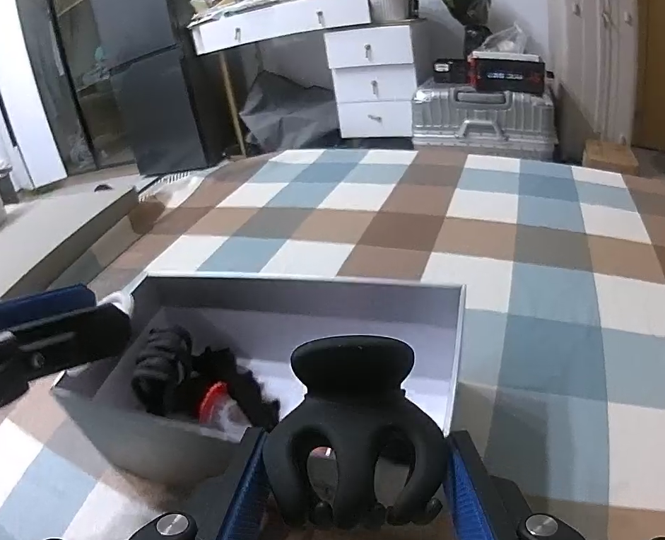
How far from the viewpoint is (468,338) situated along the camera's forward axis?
0.251 meters

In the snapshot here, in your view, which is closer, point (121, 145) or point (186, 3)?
point (186, 3)

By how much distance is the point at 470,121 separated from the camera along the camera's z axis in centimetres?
130.5

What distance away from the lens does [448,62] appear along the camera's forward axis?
1.388 meters

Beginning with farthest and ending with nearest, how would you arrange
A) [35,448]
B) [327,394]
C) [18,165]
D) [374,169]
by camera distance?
1. [18,165]
2. [374,169]
3. [35,448]
4. [327,394]

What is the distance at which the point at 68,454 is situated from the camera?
0.215m

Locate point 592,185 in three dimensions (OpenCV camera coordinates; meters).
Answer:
(0.279, -0.101, 0.408)

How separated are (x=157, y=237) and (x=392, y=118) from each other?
140.2 centimetres

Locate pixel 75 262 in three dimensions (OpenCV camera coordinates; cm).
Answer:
(-26.2, -1.5, 39.1)

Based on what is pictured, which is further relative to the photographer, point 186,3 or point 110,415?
point 186,3

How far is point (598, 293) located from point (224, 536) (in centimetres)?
28.7

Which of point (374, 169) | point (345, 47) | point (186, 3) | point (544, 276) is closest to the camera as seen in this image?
point (544, 276)

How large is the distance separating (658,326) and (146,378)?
0.311 meters

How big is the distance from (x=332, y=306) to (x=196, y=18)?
1971mm

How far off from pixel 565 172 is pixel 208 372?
431 millimetres

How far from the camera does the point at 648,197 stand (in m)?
0.378

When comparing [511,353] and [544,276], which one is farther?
[544,276]

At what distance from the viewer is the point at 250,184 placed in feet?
1.713

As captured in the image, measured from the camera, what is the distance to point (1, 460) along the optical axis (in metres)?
0.213

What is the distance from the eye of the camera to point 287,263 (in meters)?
0.352

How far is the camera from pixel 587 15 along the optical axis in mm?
1096

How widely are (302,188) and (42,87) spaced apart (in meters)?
2.677

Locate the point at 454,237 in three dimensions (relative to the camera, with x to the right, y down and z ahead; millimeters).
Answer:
(100, -28, 350)
